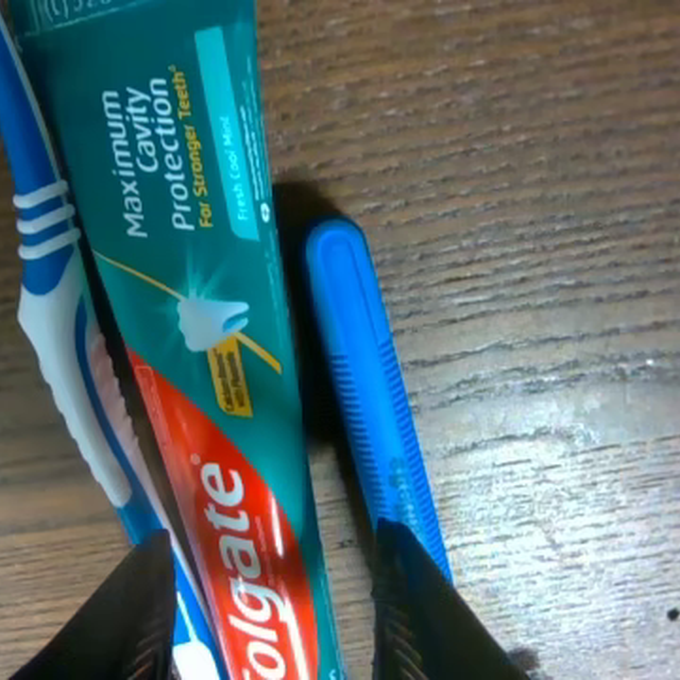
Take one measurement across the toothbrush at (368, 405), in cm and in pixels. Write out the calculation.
Physical size ≈ 1.0 cm
Edge pixels: (342, 412), (404, 396)
Size in the image = √((404 - 342)² + (412 - 396)²) = 64 px
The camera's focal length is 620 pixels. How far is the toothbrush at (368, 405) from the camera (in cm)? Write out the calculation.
Depth = focal length × physical size / size in the image = 620 × 1.0 / 64 = 9.7 cm
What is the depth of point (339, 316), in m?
0.092
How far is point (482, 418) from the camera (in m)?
0.112
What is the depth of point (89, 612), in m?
0.068
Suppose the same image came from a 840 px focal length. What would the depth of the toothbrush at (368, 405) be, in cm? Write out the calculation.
Depth = focal length × physical size / size in the image = 840 × 1.0 / 64 = 13.1 cm
